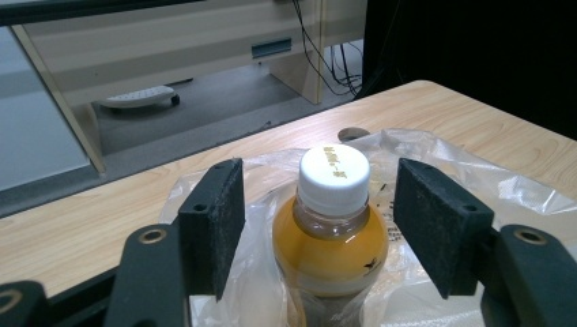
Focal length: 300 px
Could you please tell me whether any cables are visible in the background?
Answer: Yes, dark cables are visible.
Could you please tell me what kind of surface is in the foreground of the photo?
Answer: A light wood-grain tabletop.
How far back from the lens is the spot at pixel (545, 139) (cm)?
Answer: 41.5 cm
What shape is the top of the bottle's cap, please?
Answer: Round.
